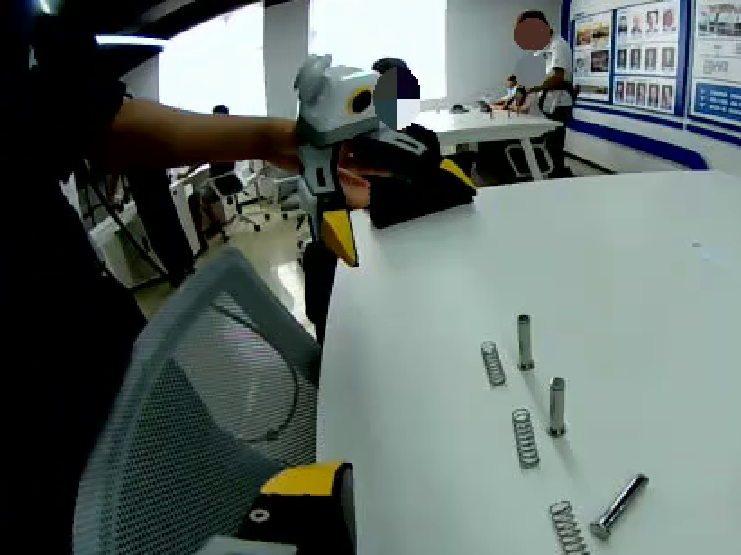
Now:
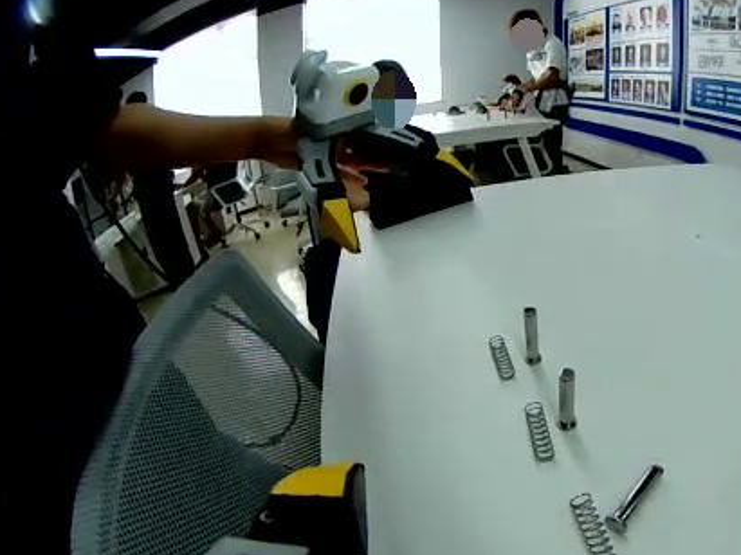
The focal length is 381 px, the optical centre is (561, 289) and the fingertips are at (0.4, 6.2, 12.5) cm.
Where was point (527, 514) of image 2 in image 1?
[512, 517]
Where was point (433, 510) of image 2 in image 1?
[422, 512]
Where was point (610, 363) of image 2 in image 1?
[601, 371]
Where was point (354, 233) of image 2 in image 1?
[352, 245]
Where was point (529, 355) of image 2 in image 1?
[521, 362]
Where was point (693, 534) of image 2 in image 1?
[676, 542]
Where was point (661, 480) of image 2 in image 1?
[647, 489]
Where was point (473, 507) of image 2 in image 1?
[460, 509]
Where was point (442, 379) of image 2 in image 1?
[435, 383]
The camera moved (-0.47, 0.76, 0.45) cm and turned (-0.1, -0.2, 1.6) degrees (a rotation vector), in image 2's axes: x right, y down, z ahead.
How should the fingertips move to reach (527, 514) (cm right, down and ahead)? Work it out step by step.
In image 1: (512, 517)
Lens distortion: too large to triangulate
Depth ≈ 22.9 cm
Right of the camera ≈ -2.4 cm
Down from the camera ≈ 15.5 cm
From the fingertips = (right, down, depth) − fingertips = (-2.4, 15.5, 22.9) − (0.4, 6.2, 12.5) = (-2.8, 9.3, 10.4) cm
Between the fingers? no
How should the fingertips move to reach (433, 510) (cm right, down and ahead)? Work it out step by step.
In image 1: (422, 512)
Lens distortion: too large to triangulate
Depth ≈ 22.6 cm
Right of the camera ≈ -9.0 cm
Down from the camera ≈ 15.6 cm
From the fingertips = (right, down, depth) − fingertips = (-9.0, 15.6, 22.6) − (0.4, 6.2, 12.5) = (-9.4, 9.4, 10.1) cm
Between the fingers? no
